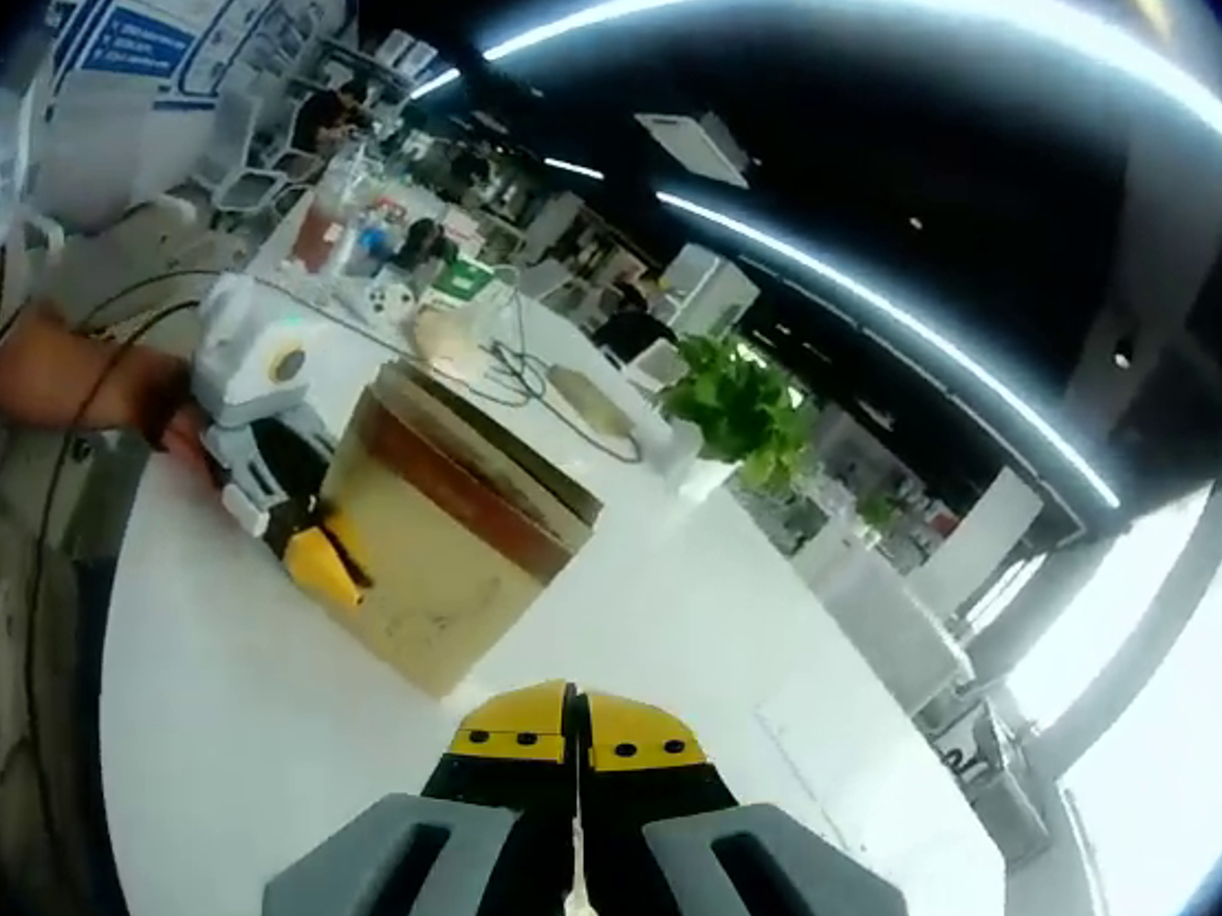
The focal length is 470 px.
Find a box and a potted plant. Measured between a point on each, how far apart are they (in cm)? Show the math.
Box: at (465, 520), depth ≈ 20.5 cm
Potted plant: at (729, 395), depth ≈ 80.4 cm
Gap in the image plane ≈ 33.2 cm
Depth gap = 80.4 - 20.5 = 59.9 cm
Distance = sqrt(gap in the image plane^2 + depth gap^2) = sqrt(33.2^2 + 59.9^2) = 68.5 cm
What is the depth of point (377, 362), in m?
0.555
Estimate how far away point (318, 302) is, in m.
0.552
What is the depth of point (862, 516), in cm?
343.9
